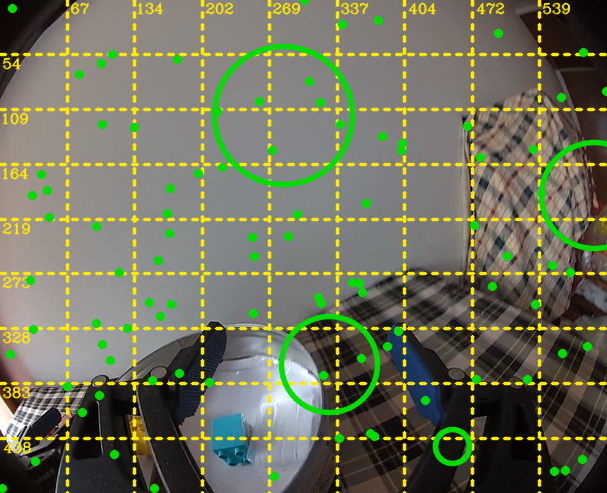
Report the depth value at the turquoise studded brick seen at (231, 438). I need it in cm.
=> 15
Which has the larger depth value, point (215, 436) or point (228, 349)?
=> point (228, 349)
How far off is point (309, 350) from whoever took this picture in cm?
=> 30
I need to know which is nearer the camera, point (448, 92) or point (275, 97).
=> point (275, 97)
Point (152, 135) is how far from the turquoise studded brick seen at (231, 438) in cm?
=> 40
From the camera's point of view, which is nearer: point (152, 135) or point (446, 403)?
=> point (446, 403)
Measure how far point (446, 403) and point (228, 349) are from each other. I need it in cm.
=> 30
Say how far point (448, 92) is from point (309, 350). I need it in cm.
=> 62
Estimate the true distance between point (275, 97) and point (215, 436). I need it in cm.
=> 43
